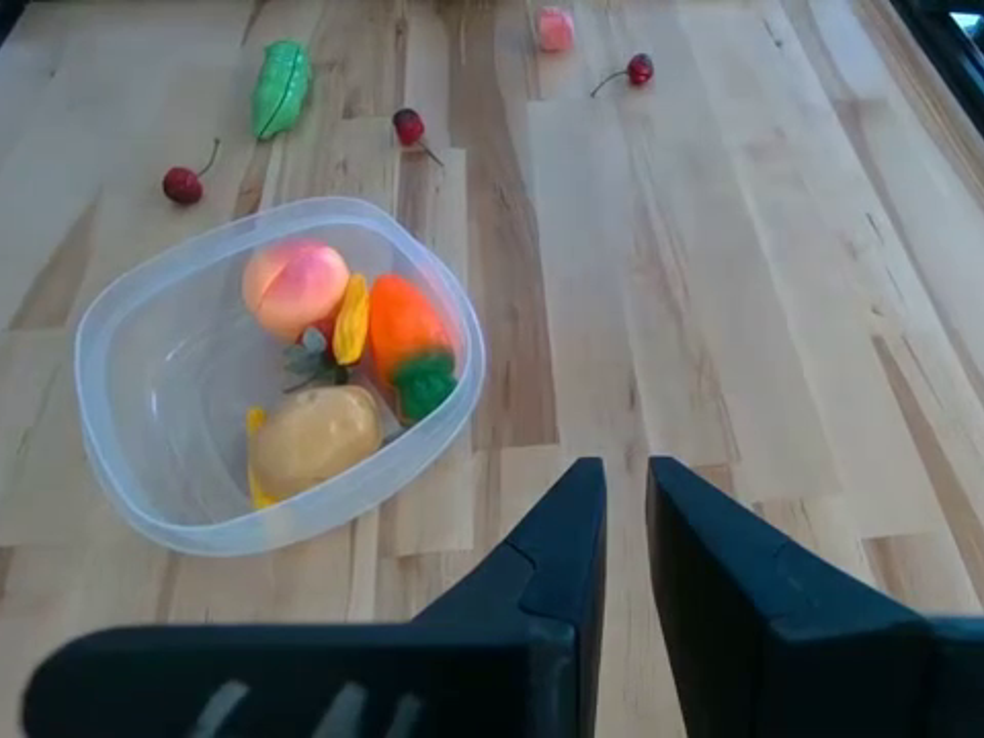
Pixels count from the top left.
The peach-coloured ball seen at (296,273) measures 0.052m across.
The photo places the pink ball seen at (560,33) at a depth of 0.520m.
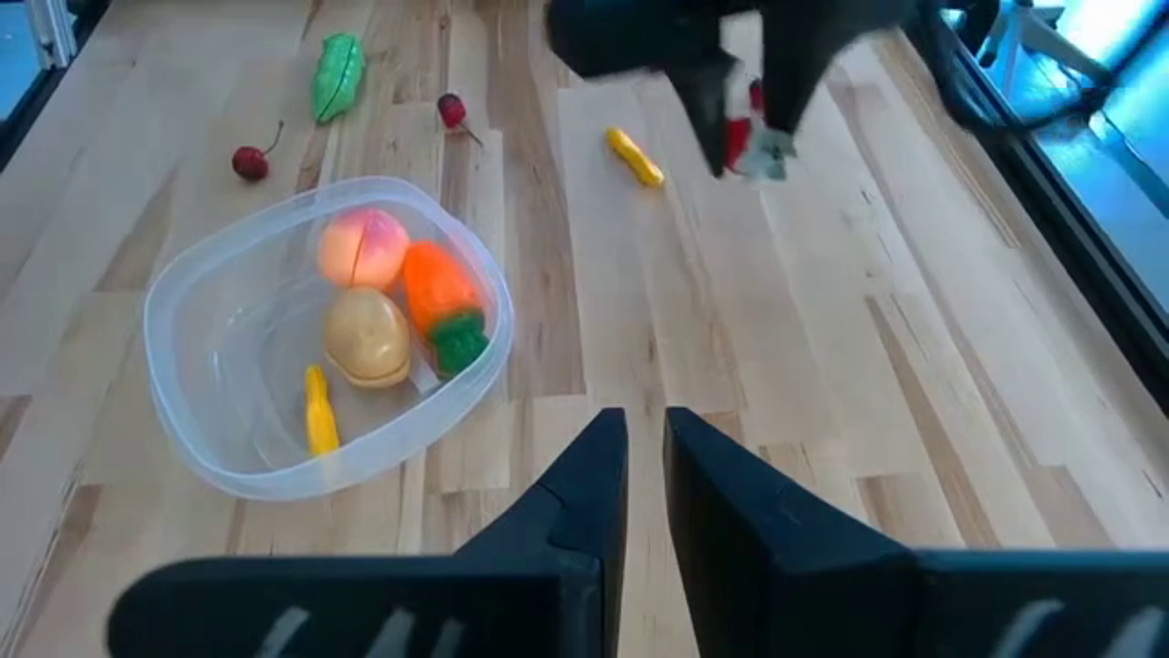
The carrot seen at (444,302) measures 0.038m across.
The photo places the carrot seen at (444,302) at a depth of 0.317m.
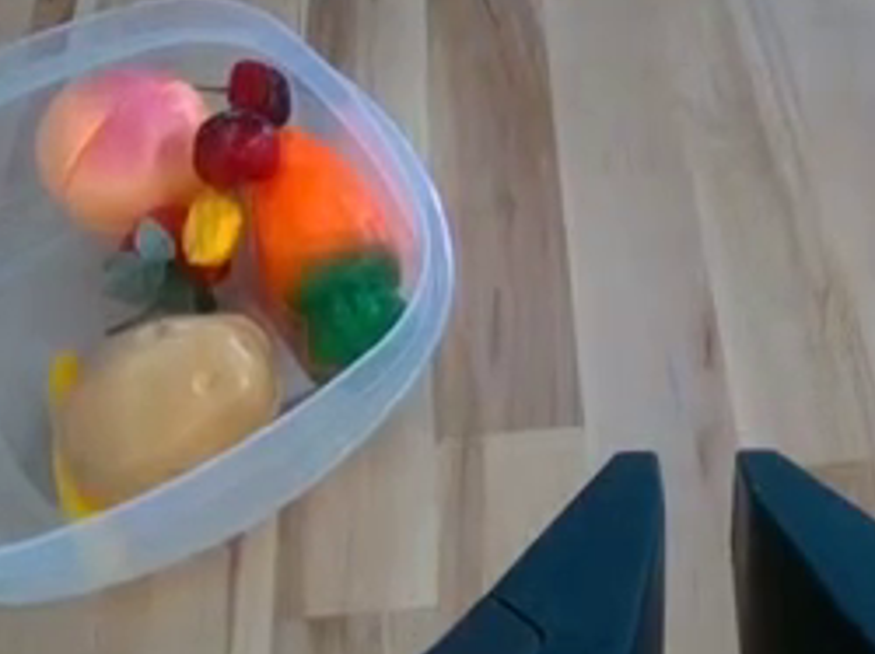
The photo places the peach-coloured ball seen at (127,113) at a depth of 0.334m.
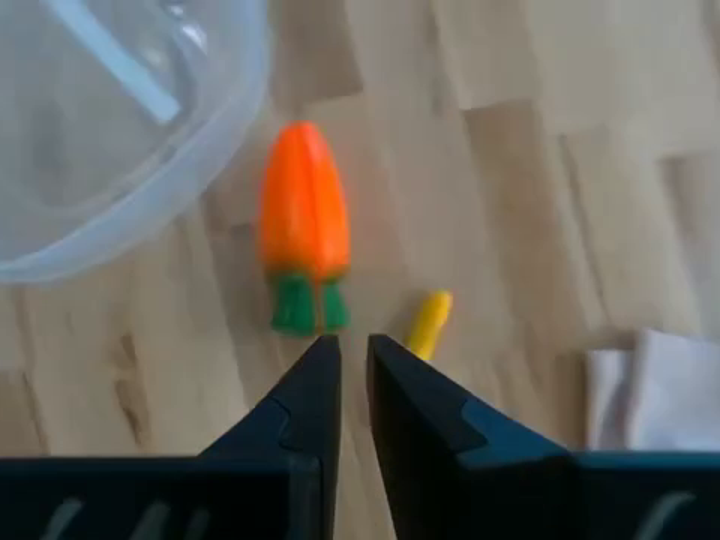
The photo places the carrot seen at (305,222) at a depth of 0.197m.
